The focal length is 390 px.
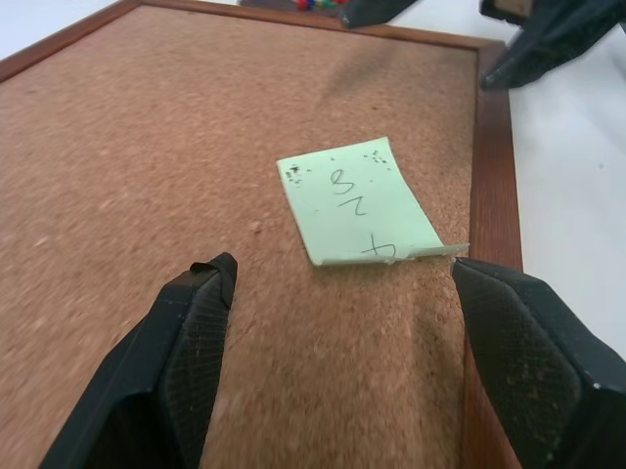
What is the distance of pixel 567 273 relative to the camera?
147 mm

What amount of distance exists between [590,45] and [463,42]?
0.138m

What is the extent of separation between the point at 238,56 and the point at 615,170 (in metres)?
0.222

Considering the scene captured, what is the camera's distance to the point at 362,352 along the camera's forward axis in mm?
112

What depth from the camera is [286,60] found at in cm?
23.9

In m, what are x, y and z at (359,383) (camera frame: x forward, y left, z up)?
(0.106, -0.013, -0.041)

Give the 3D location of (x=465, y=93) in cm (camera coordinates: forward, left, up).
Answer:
(21.7, -8.6, 8.2)

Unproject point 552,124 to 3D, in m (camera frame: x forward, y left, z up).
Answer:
(0.216, -0.136, 0.064)

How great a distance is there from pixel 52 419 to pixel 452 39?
0.295 meters

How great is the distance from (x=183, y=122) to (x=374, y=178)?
9.8cm

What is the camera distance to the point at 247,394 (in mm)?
103

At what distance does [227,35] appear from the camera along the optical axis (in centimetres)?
26.3

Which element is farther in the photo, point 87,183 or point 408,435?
point 87,183

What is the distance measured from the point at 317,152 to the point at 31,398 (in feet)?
0.438

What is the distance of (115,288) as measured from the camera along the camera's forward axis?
0.124 metres

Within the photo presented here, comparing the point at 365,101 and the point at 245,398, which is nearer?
the point at 245,398

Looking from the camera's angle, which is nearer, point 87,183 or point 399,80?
point 87,183

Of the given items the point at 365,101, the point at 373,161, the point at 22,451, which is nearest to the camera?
the point at 22,451

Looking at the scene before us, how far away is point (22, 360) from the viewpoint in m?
0.107

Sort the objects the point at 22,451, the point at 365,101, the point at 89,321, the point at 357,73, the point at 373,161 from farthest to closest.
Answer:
the point at 357,73
the point at 365,101
the point at 373,161
the point at 89,321
the point at 22,451

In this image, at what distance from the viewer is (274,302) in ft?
0.402

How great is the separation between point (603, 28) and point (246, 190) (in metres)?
0.143

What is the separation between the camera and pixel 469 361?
111 mm
